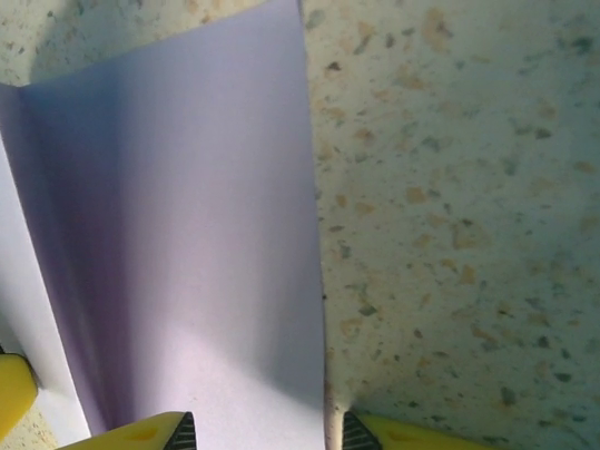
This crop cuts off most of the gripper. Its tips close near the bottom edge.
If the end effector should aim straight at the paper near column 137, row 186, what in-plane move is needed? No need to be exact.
Left: 0.03 metres; up: 0.04 metres.

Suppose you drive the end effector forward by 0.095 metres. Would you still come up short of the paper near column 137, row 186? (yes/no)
No.

